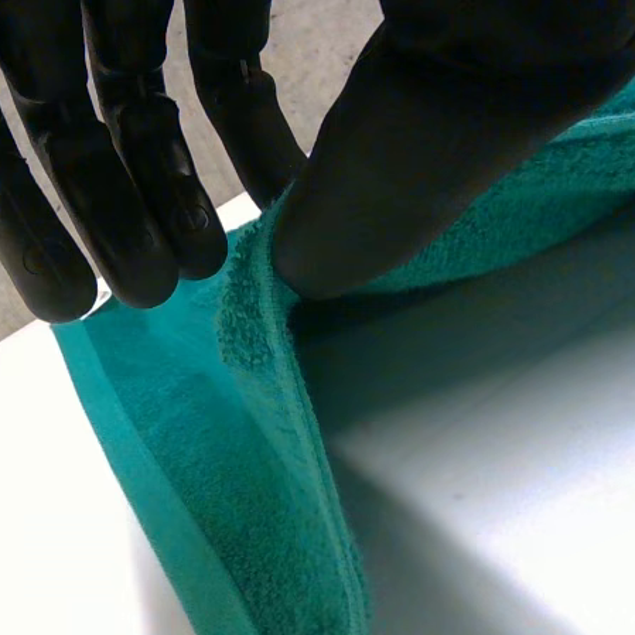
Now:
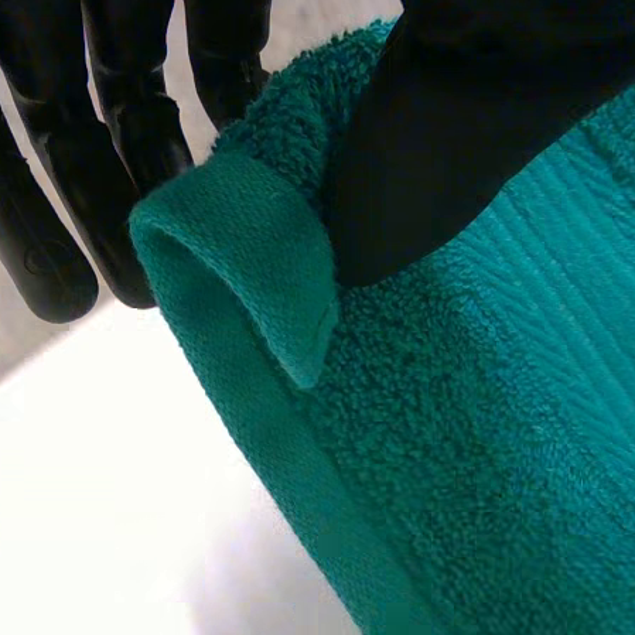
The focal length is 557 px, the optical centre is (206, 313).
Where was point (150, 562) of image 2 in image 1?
out of view
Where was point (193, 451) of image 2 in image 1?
[47, 454]
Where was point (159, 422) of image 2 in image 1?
[32, 426]
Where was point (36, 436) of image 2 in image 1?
out of view
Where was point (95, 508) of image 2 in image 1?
out of view
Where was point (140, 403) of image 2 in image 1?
[24, 409]
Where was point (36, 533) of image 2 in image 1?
out of view
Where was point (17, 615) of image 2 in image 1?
out of view
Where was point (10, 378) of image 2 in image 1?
out of view
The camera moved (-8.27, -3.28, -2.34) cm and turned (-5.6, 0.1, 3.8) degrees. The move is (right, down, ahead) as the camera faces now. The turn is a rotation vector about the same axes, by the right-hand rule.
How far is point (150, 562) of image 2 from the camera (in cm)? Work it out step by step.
Same point in image 1: out of view, so can't triangulate
Estimated depth ≈ 31.0 cm
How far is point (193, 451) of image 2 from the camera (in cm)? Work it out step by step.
Same point in image 1: (47, 454)
Lens distortion: small
Corrected for the turn = (47, 454) rotated by (5.6, -0.1, -3.8) degrees = (57, 407)
Shift in x = 57 - 193 = -136 px
Pixels from centre = 57 - 206 = -149 px
Depth = (focal length * move right - pixels from centre * move ahead) / shift = (557 * (-8.27) - (-149) * (-2.34)) / (-136) = (-4606.39 - 348.66) / (-136) = -4955.05 / (-136) = 36.4 cm
